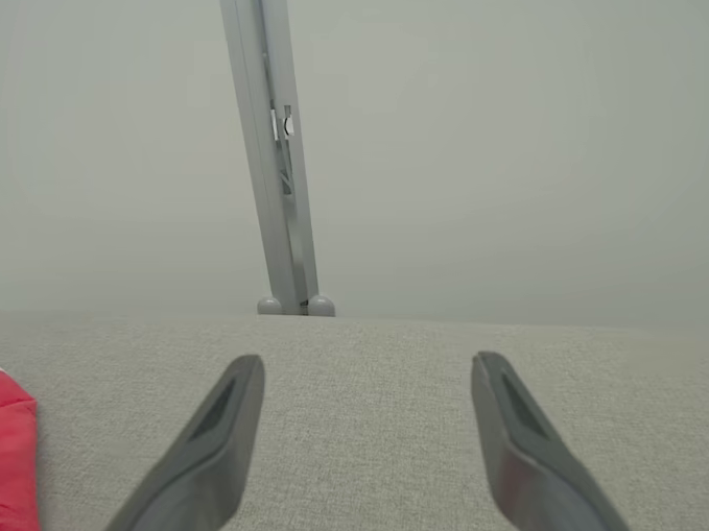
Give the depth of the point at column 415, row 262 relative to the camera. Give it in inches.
The camera is 27.7 in from the point at column 415, row 262.

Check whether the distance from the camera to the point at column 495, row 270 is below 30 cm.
nope

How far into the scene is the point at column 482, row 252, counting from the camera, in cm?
I'd estimate 67.7 cm.

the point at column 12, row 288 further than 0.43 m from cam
yep

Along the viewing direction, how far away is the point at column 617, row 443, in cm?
27.3 cm from the camera.

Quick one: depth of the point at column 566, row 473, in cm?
Close to 7.2 cm.

